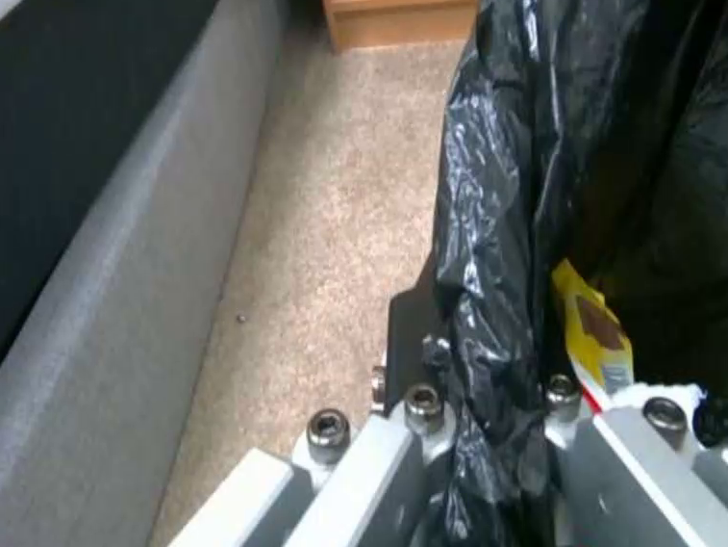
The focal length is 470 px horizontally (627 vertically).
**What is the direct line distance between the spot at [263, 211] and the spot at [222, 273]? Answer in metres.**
0.094

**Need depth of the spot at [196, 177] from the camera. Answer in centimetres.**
52.9

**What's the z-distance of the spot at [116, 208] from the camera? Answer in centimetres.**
42.0

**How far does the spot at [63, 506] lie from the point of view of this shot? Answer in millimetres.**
364

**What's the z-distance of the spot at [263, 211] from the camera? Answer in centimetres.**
65.0

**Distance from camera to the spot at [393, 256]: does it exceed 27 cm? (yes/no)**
yes

